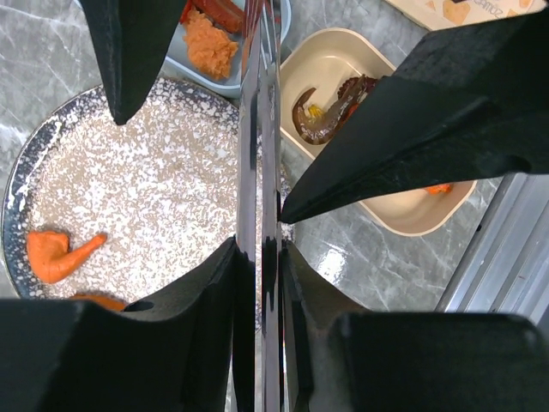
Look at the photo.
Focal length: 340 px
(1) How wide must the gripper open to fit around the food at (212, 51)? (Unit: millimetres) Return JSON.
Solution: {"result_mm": 36}
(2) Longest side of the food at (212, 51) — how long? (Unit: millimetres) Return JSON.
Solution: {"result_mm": 50}
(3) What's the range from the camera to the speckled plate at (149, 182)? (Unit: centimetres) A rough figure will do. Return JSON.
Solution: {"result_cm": 32}
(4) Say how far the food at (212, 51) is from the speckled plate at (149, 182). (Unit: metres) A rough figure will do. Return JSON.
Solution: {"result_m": 0.13}
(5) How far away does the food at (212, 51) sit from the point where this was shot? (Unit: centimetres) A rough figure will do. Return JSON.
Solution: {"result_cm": 28}
